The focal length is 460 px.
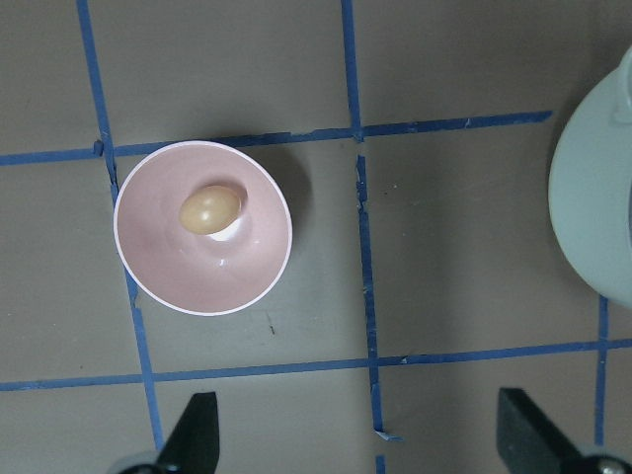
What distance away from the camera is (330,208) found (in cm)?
44.0

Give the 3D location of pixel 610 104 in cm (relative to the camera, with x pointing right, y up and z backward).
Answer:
(24.7, 11.2, -38.7)

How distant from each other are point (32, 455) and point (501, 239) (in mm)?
557

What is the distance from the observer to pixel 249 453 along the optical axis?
50.0 centimetres

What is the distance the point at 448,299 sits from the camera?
1.494 feet

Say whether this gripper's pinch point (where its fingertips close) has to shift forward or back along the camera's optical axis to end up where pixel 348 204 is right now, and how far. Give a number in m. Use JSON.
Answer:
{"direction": "forward", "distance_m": 0.278}

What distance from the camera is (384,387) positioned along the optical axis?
478mm

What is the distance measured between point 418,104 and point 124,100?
27.1cm

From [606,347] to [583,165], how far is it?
7.65 inches

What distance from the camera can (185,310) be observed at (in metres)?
0.388

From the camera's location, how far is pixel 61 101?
16.72 inches

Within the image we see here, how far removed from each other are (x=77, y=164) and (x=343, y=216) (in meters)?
0.260

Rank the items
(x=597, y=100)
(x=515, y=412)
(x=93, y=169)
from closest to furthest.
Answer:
(x=515, y=412), (x=597, y=100), (x=93, y=169)

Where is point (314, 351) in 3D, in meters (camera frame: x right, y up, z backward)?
(-0.006, -0.119, -0.471)

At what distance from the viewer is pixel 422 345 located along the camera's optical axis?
46.7cm

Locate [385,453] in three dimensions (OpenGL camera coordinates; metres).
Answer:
(0.071, -0.236, -0.495)

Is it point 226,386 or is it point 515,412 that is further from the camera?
point 226,386

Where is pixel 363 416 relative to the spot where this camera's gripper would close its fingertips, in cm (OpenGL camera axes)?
(3.4, -13.3, -32.5)

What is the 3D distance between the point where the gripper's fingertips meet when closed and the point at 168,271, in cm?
28.2

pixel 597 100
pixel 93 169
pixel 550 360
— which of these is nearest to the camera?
pixel 597 100

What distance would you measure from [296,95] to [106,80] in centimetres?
17.6

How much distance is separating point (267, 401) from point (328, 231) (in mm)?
195

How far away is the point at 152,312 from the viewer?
0.468m

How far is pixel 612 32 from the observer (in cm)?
40.0

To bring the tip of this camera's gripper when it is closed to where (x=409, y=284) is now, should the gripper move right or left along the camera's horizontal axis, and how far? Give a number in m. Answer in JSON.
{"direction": "right", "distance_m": 0.076}

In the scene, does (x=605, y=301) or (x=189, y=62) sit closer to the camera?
(x=189, y=62)
